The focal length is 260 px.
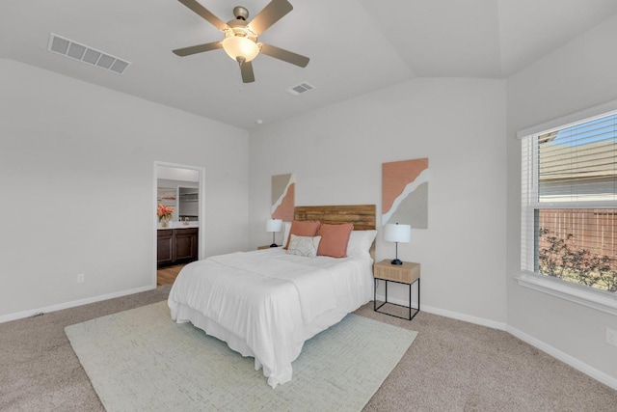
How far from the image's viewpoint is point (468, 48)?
258 centimetres

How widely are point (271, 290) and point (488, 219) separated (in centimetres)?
257

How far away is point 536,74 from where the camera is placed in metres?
2.60

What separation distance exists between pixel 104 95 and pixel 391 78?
4.13 m

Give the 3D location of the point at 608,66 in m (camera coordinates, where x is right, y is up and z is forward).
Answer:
(2.33, 1.09, 2.03)

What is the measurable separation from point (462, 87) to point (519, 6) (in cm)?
127

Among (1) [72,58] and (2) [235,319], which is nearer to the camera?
(2) [235,319]

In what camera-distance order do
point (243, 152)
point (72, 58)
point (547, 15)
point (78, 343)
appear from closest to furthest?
point (547, 15) → point (78, 343) → point (72, 58) → point (243, 152)

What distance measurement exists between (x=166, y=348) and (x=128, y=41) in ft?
10.3

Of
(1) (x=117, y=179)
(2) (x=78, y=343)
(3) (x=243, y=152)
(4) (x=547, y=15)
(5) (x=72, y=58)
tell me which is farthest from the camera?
(3) (x=243, y=152)

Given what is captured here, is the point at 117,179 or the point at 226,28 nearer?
the point at 226,28

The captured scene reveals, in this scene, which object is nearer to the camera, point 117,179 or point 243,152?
point 117,179

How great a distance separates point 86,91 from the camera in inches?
144

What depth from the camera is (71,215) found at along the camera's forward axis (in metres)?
3.57

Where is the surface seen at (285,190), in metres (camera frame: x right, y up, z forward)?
(-0.44, 0.30, 5.12)

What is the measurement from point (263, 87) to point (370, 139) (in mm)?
1749

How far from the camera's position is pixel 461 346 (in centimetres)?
254

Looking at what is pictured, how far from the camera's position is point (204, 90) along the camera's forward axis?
3875mm

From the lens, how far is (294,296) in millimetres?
2283

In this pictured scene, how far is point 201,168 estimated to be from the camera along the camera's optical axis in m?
5.04

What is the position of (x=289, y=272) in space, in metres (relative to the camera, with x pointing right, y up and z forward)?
(-0.20, -0.69, 2.73)

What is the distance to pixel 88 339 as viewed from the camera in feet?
8.68

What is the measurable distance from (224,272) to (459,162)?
3.00 meters
